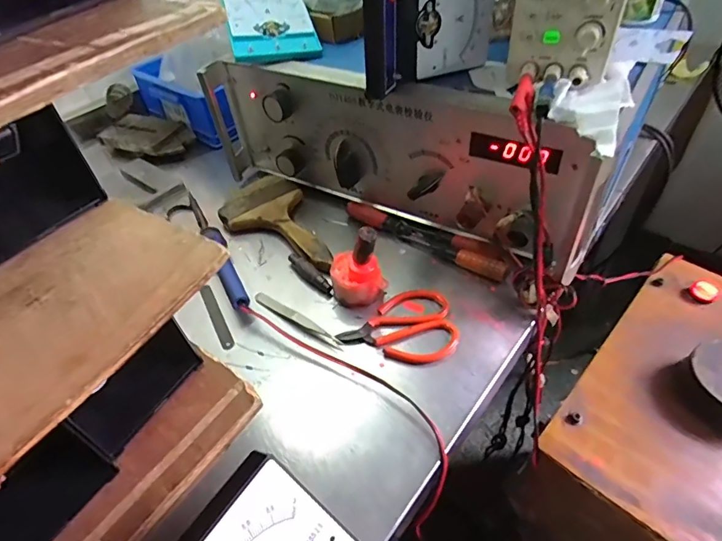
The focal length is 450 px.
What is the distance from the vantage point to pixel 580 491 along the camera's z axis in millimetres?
425

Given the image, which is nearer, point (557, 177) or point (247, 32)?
point (557, 177)

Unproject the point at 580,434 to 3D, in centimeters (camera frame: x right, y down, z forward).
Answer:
(21.8, 16.3, 44.5)

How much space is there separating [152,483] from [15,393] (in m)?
0.14

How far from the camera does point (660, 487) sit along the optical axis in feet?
1.33

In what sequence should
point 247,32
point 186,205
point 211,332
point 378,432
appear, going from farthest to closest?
point 186,205 → point 247,32 → point 211,332 → point 378,432

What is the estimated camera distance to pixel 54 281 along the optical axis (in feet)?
0.92

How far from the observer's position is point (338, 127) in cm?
48.8

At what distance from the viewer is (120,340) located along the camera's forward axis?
0.802 ft

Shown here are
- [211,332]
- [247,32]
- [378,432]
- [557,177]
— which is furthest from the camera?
[247,32]

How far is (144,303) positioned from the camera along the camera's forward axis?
260mm

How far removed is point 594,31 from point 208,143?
53.4cm

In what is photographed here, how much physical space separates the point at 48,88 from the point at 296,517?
0.755ft

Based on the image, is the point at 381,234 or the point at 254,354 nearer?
the point at 254,354

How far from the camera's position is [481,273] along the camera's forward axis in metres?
0.45

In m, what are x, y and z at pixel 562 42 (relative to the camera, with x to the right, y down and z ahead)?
(0.160, -0.181, 0.354)

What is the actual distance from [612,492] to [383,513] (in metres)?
0.23

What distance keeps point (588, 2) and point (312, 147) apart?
1.009ft

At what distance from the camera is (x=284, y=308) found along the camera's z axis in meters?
0.43

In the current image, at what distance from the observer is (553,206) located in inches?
15.33

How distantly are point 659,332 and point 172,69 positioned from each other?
2.500 feet

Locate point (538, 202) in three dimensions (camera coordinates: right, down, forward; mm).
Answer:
(143, -55, 361)

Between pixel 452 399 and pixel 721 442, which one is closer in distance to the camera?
pixel 452 399
